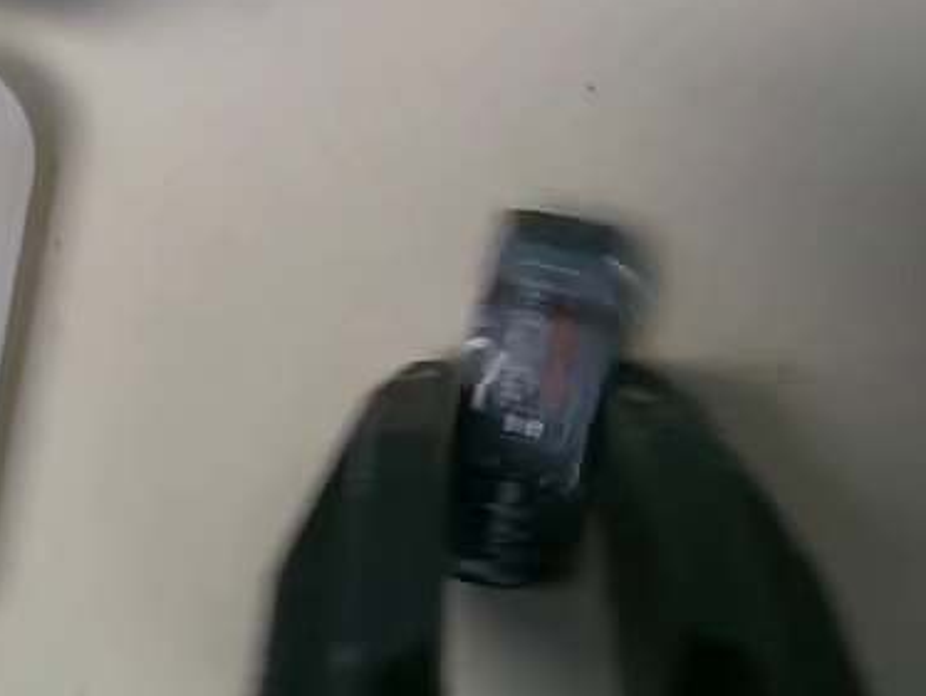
[request] need width of the tiny black-grey block at (x=540, y=345)
Use metres. Leave out the unit.
[reply] 0.016
[request] Along whichever side is longest, how long is the tiny black-grey block at (x=540, y=345) in metres? Leave out the unit.
[reply] 0.044
